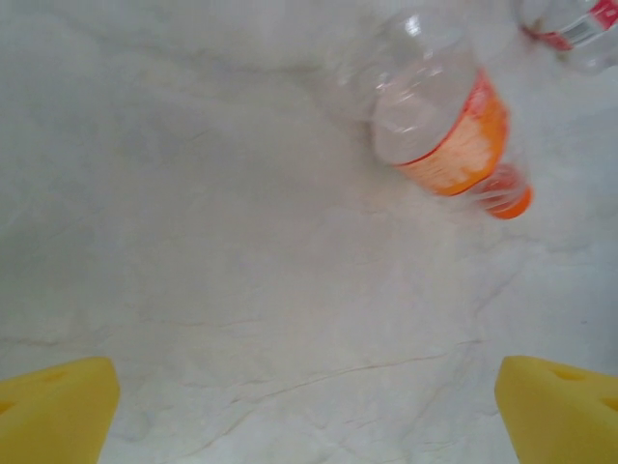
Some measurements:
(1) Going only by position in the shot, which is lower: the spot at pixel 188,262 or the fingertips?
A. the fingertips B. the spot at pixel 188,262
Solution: A
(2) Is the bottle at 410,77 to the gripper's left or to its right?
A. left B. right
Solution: B
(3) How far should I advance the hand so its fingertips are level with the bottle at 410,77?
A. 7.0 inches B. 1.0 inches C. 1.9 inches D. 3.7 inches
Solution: D
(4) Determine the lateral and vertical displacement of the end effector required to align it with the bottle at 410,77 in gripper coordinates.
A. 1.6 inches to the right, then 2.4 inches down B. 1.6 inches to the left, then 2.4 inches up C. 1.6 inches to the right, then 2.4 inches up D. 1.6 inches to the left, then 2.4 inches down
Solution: C
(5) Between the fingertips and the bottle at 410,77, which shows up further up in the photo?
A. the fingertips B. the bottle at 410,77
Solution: B
